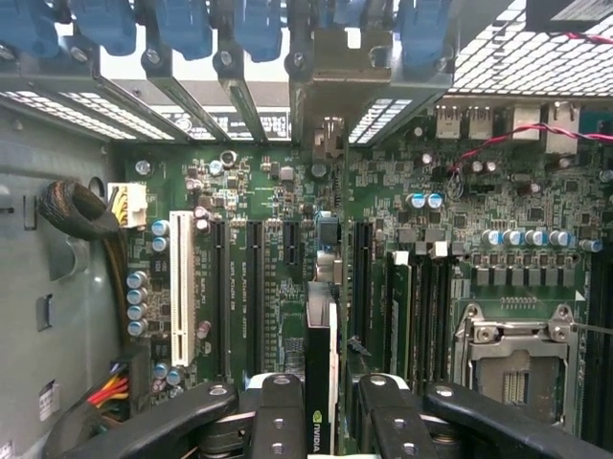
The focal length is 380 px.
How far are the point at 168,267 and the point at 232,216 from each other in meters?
0.047

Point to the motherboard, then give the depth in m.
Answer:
(478, 191), 0.211 m

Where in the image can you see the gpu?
(321,316)

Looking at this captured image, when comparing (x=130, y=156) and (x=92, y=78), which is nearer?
(x=92, y=78)

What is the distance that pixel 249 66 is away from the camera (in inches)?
4.16

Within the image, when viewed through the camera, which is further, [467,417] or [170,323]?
[170,323]

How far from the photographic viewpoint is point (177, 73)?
0.354 ft

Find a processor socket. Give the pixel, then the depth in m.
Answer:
(518, 359), 0.224 m

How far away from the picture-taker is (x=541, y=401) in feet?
0.744

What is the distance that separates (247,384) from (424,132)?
17.8cm

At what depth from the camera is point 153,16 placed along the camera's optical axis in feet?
0.322

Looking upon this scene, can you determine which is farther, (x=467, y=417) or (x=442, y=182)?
(x=442, y=182)

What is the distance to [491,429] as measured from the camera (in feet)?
0.281

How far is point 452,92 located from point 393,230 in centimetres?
8.0

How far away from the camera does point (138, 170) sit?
213 millimetres

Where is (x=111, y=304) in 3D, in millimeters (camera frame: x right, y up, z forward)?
(-110, -40, 212)

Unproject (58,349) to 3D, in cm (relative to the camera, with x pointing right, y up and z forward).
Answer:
(-11.1, -5.2, 16.8)

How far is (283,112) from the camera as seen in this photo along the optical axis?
0.151 meters

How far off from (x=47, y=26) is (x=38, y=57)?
0.011 meters

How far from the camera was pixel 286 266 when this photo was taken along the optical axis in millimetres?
219
